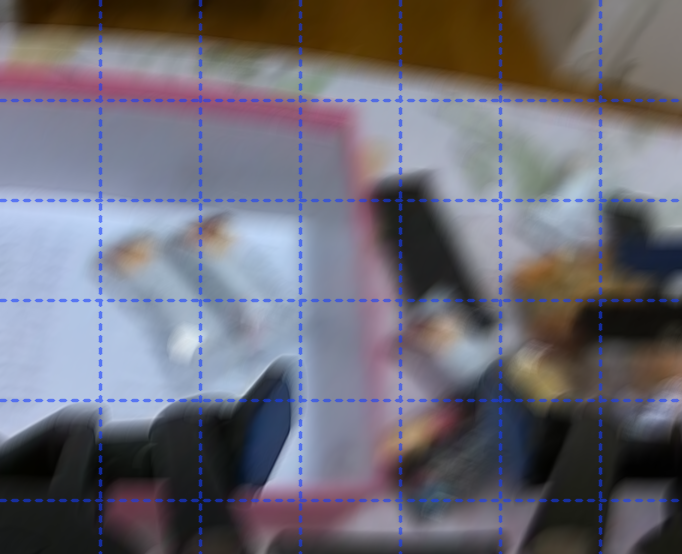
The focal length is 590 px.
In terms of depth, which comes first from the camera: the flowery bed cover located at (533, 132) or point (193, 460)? point (193, 460)
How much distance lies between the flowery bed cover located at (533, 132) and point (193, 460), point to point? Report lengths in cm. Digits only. 51.9
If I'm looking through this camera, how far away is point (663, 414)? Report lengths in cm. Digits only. 33.2
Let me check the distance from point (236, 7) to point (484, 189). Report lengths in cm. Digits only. 101.1
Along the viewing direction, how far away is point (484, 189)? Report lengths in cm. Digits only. 46.2
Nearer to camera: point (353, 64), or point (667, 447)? point (667, 447)
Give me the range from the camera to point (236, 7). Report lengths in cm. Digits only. 123.6
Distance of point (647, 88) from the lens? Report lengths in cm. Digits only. 141.5
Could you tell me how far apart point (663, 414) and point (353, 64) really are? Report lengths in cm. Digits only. 107.5
